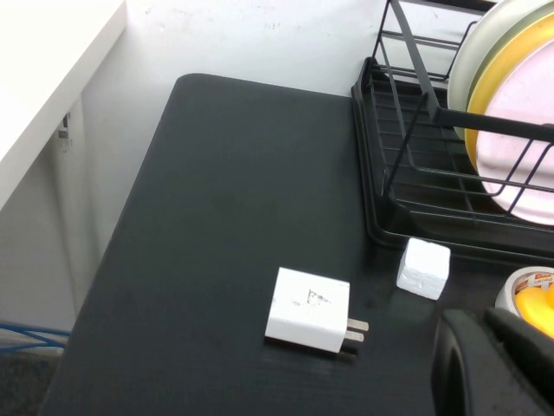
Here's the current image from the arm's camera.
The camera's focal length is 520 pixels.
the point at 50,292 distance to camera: 91.3 centimetres
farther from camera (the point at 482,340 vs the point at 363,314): the point at 363,314
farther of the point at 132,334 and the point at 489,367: the point at 132,334
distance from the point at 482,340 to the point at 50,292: 92.8 centimetres
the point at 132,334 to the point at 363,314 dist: 16.9 centimetres
